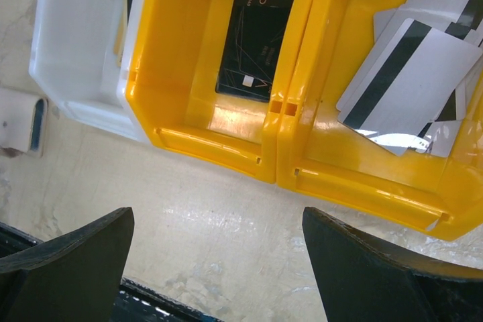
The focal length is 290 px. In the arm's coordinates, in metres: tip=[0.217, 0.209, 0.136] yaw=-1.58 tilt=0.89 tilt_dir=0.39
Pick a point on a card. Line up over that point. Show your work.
Card: pixel (426, 60)
Where the gripper would land: (277, 192)
Gap right in the picture ≈ 0.109 m
Gap up in the picture ≈ 0.100 m
Picture right, in the arm's axes = (cos(yaw), sin(yaw)) = (cos(-1.58), sin(-1.58)) = (-0.009, -1.000)
Picture up, in the arm's axes = (-sin(yaw), cos(yaw)) = (1.000, -0.009)
Move = gap right * picture right + gap up * picture up = 0.109 * (-0.009, -1.000) + 0.100 * (1.000, -0.009) = (0.099, -0.110) m
Goal = tip + move = (0.217, 0.209) + (0.099, -0.110) = (0.316, 0.099) m
Length of the move = sqrt(0.099^2 + (-0.110)^2) = 0.148 m
Lined up before the move (within 0.02 m)? 0.148 >= 0.02, so no
